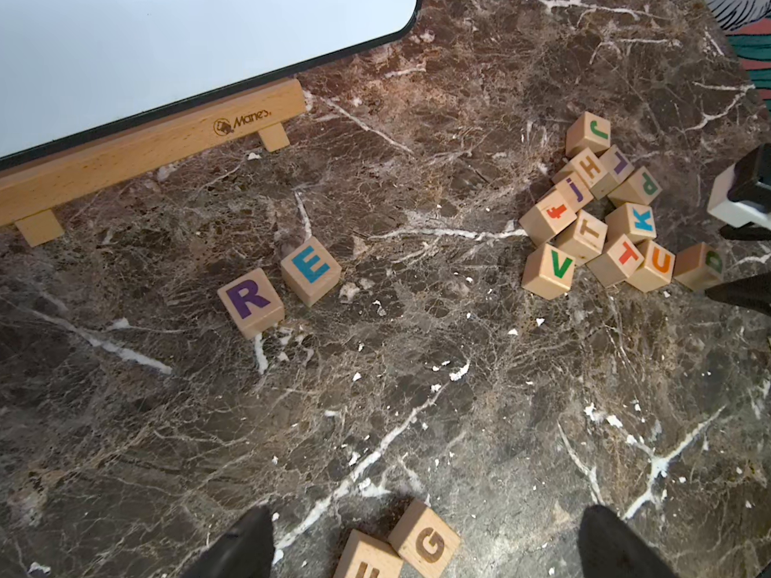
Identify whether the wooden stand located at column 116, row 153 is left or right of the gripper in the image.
left
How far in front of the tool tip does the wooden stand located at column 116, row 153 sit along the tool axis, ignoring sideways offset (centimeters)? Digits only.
16.4
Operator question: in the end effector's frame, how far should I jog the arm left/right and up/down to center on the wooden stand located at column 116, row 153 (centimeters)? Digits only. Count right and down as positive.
-16.7, -6.0
